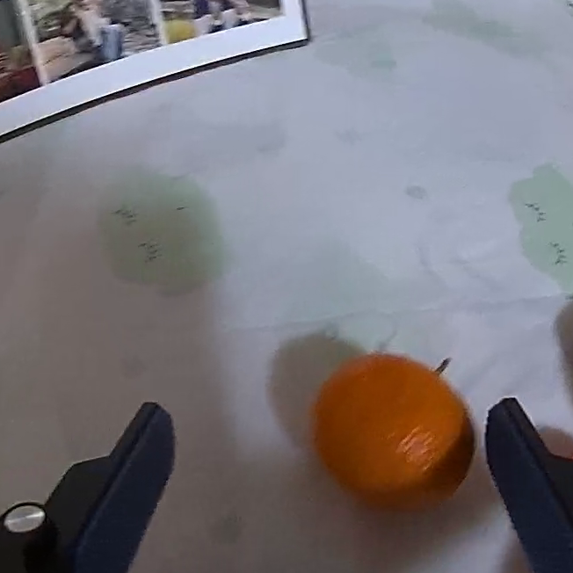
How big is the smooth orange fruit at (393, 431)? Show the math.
Physical size ≈ 3.2 cm
Edges: (341, 484), (444, 381)
Size in the image = sqrt((444 - 341)^2 + (484 - 381)^2) = 146 px
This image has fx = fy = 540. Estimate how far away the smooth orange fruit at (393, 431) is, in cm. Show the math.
Distance from the camera = focal length * physical size / size in the image = 540 * 3.2 / 146 = 11.8 cm
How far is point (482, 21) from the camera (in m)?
0.314
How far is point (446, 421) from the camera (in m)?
0.113
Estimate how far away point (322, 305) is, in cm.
17.1
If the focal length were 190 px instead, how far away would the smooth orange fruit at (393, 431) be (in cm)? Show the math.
Distance from the camera = focal length * physical size / size in the image = 190 * 3.2 / 146 = 4.2 cm
